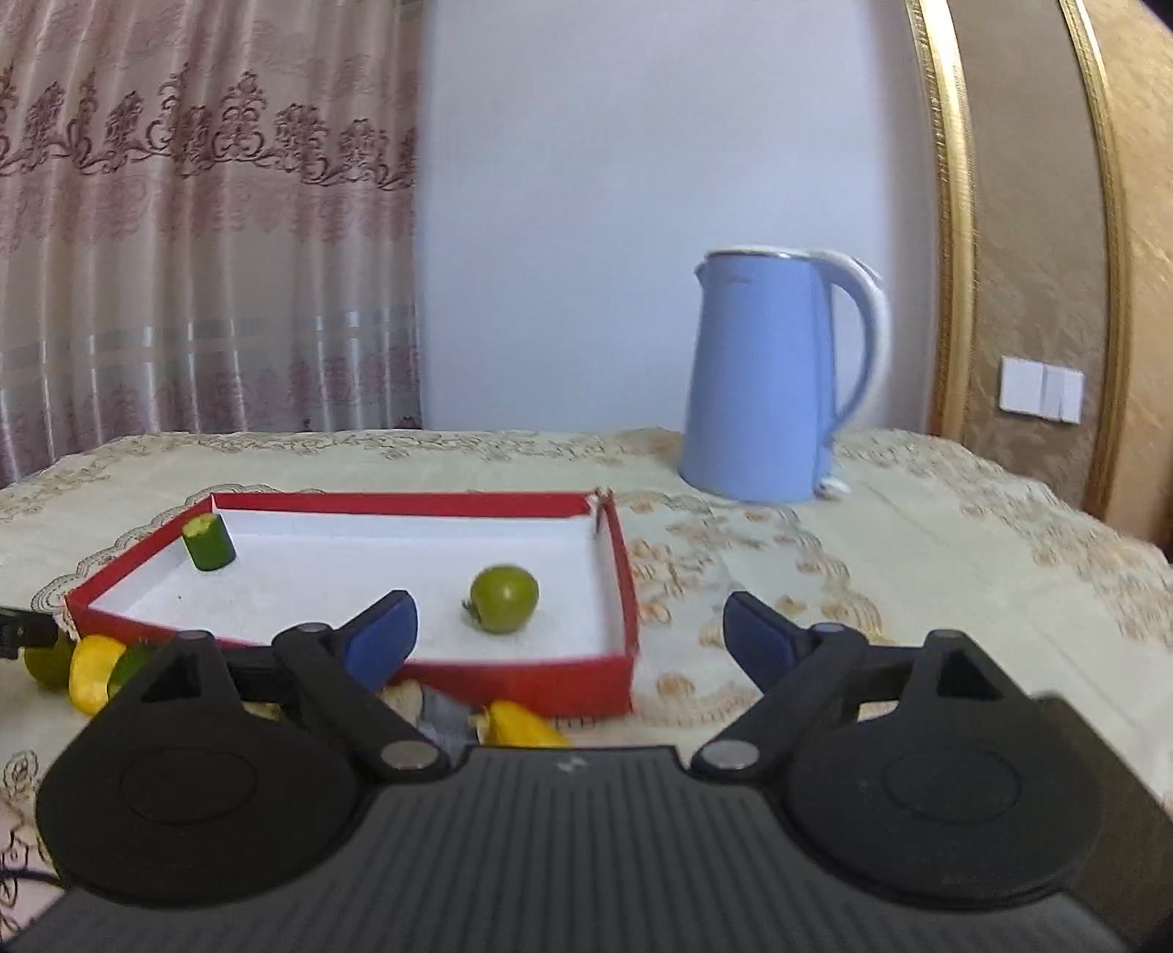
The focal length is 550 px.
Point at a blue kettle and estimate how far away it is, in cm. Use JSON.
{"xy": [776, 377], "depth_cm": 45.3}
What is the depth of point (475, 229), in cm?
126.9
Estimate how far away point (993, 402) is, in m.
0.71
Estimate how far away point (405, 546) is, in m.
0.37
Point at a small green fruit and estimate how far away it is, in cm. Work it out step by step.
Position in the image: (504, 597)
Endpoints: (487, 633), (517, 565)
Size in the image = √((517 − 487)² + (633 − 565)²) = 74 px
True size ≈ 3.9 cm
Distance = focal length × true size / size in the image = 550 × 3.9 / 74 = 29.0 cm
